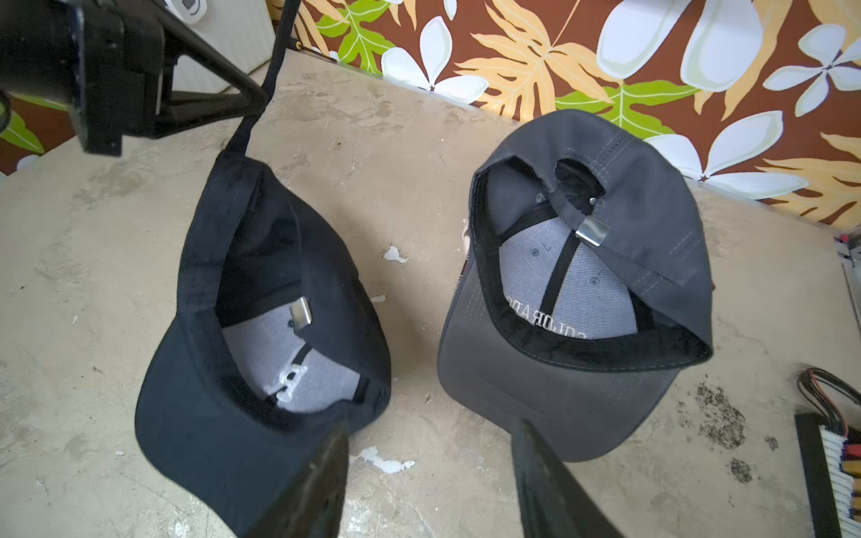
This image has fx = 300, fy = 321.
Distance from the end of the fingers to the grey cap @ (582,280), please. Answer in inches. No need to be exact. ~10 inches
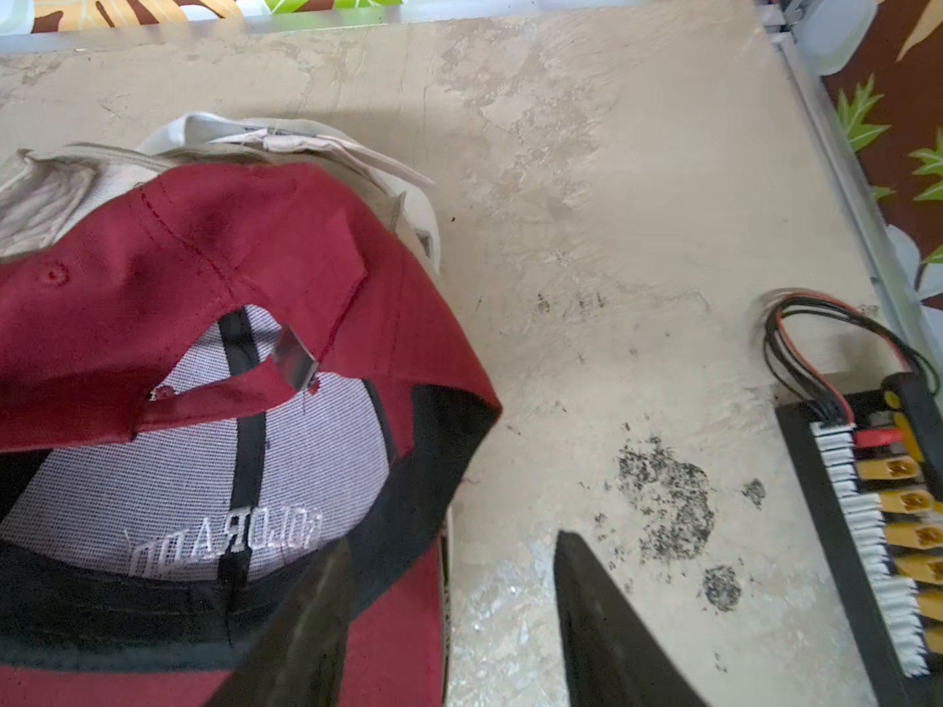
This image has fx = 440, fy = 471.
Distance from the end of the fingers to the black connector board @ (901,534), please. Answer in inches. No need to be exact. ~10 inches
